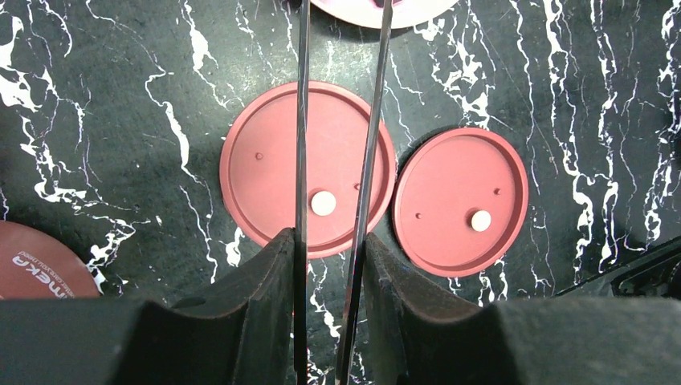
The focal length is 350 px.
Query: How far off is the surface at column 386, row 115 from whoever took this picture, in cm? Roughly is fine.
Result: 30 centimeters
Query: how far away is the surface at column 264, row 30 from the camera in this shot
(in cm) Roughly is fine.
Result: 26 centimeters
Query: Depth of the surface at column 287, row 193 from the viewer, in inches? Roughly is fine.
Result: 11 inches
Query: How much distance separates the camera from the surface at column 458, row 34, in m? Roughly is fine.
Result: 0.31 meters
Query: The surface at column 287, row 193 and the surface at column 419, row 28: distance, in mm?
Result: 181 millimeters
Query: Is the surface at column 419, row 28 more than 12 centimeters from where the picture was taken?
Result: yes
